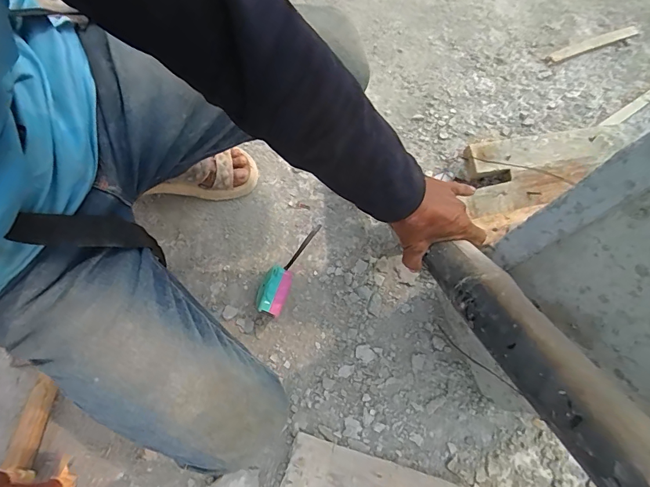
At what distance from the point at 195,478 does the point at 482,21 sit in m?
1.082

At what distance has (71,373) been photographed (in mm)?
370

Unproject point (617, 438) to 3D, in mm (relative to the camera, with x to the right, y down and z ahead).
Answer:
(209, 141, 303)

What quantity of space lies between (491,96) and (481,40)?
153 mm

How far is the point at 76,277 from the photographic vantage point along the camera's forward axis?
0.395 m

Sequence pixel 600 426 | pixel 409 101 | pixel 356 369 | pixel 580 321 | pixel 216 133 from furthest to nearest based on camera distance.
pixel 409 101 → pixel 356 369 → pixel 216 133 → pixel 580 321 → pixel 600 426

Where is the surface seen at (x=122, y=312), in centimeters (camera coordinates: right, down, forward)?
(-21.0, 7.1, 39.4)

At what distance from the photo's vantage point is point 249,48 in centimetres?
27.4

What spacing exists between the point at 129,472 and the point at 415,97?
85.2 cm

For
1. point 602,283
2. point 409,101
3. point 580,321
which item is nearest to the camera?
point 602,283

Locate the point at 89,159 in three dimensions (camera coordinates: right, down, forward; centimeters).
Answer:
(-24.4, -8.7, 39.2)

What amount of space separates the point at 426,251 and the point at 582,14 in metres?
0.835

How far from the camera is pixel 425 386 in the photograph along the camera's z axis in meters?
0.642

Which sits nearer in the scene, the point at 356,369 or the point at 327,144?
the point at 327,144

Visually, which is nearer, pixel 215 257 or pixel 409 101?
pixel 215 257

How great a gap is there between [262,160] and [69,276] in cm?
45.3

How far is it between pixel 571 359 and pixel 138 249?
44.5 centimetres

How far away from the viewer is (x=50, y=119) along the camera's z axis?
14.41 inches

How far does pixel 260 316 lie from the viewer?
665 millimetres

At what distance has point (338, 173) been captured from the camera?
14.98 inches

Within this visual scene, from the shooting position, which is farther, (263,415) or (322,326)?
(322,326)

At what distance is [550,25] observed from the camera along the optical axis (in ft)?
3.057

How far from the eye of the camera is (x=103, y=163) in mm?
410
